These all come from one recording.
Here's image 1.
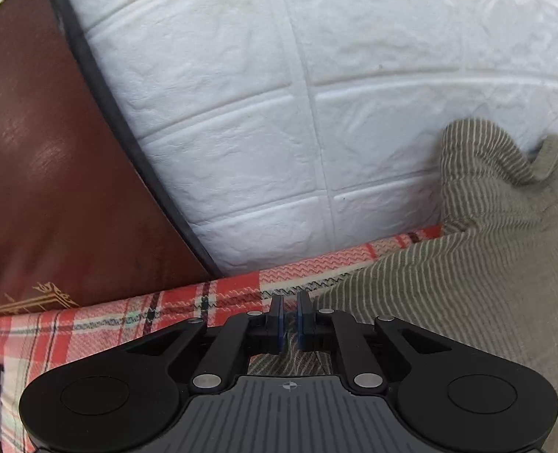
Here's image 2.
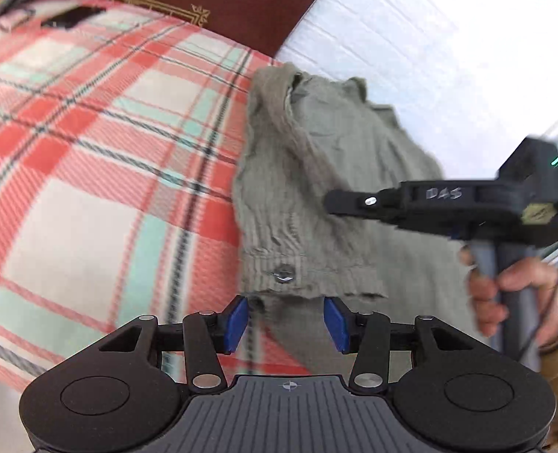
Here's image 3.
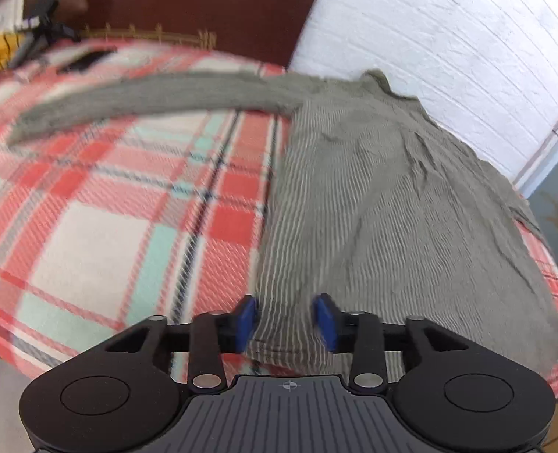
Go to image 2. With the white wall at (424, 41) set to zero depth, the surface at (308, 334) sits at -0.211 meters.
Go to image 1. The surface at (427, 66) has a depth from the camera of 0.148 meters.
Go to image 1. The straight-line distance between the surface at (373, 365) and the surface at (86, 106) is 0.215 meters.
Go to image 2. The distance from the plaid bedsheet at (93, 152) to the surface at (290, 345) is 0.203 meters.
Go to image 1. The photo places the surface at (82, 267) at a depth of 0.247 meters.
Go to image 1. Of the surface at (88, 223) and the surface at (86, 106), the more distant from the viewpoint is the surface at (88, 223).
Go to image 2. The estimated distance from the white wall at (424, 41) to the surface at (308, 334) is 0.549 meters.
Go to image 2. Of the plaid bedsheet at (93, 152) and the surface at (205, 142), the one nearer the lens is the plaid bedsheet at (93, 152).
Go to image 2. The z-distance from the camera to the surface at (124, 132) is 0.196 meters.
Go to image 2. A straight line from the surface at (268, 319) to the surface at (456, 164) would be 0.676 meters long.
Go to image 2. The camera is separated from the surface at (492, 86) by 0.410 meters.
